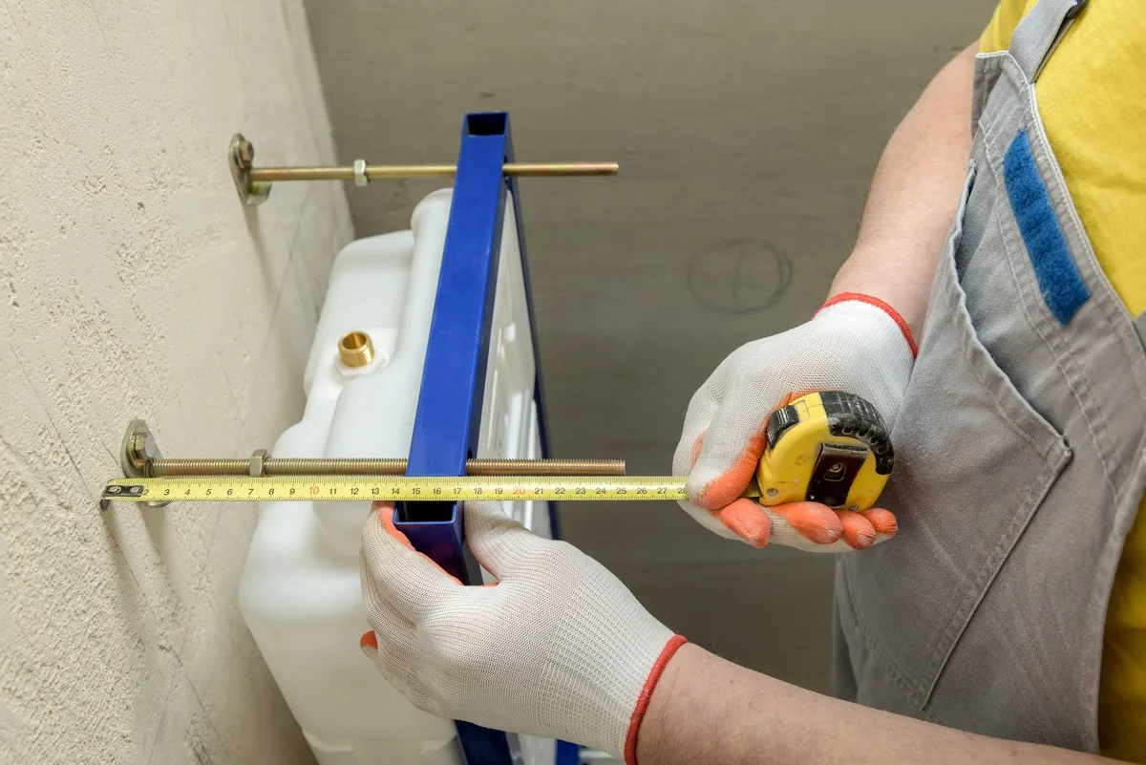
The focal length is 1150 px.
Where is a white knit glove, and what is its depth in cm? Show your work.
Pixel: (762, 387)
Edges: (714, 529), (877, 300)
Size in pixels = sqrt((877 - 714)**2 + (529 - 300)**2) = 281 px
Actual size ~ 14.6 cm
Distance from the camera = focal length * actual size / size in pixels = 1150 * 14.6 / 281 = 59.8 cm
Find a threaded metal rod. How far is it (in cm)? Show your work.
Pixel: (383, 467)
Edges: (145, 467), (624, 467)
Size in pixels = 624 - 145 = 479 px
Actual size ~ 22.8 cm
Distance from the camera = focal length * actual size / size in pixels = 1150 * 22.8 / 479 = 54.7 cm
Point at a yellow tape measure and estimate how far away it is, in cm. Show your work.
Pixel: (789, 471)
Edges: (107, 499), (892, 454)
Size in pixels = sqrt((892 - 107)**2 + (499 - 454)**2) = 786 px
Actual size ~ 37.2 cm
Distance from the camera = focal length * actual size / size in pixels = 1150 * 37.2 / 786 = 54.4 cm
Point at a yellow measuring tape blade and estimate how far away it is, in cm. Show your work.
Pixel: (391, 489)
Edges: (107, 489), (680, 489)
Size in pixels = 680 - 107 = 573 px
Actual size ~ 26.7 cm
Distance from the camera = focal length * actual size / size in pixels = 1150 * 26.7 / 573 = 53.6 cm
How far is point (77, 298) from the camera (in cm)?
49.8
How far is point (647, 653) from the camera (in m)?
0.54
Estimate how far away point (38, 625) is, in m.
0.46
